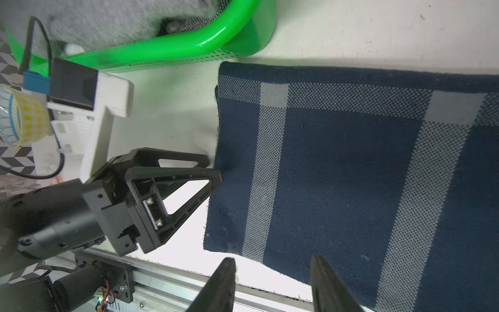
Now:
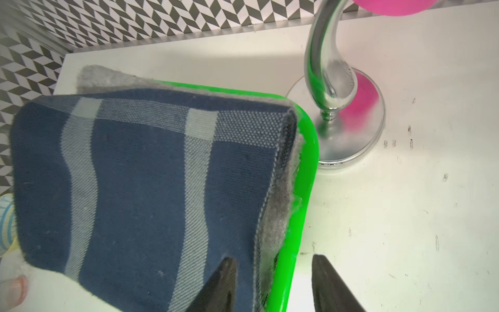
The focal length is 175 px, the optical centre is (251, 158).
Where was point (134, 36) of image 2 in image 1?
out of view
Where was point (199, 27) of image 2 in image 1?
out of view
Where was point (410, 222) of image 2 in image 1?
out of view
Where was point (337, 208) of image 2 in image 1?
out of view
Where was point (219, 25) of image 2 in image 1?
out of view
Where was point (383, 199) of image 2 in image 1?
out of view
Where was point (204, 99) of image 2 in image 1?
moved
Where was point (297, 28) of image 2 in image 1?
out of view
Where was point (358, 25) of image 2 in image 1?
out of view
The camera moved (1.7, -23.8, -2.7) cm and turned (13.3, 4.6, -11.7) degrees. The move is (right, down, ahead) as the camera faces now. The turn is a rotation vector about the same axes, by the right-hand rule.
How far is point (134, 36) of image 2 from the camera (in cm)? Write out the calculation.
Match in image 1: out of view, so can't triangulate
Depth ≈ 43.7 cm
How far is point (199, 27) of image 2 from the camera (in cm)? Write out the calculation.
Match in image 1: out of view, so can't triangulate
Depth ≈ 38.2 cm
